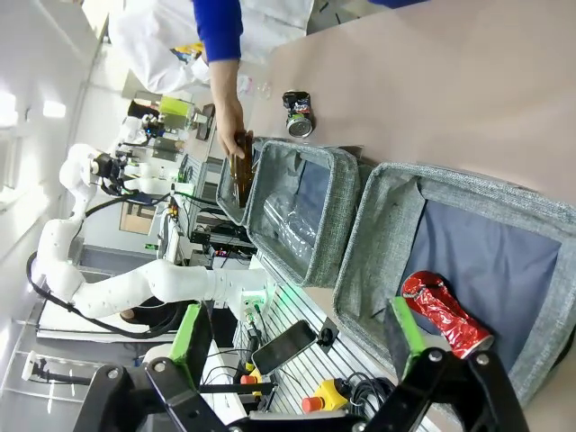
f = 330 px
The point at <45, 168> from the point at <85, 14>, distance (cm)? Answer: 231.4 centimeters
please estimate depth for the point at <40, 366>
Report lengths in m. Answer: 0.506 meters
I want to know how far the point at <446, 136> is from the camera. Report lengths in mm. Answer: 403 millimeters
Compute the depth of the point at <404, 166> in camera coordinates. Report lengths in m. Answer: 0.365 meters
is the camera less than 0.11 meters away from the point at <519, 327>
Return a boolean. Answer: false
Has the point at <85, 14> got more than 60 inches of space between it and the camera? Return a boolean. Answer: true
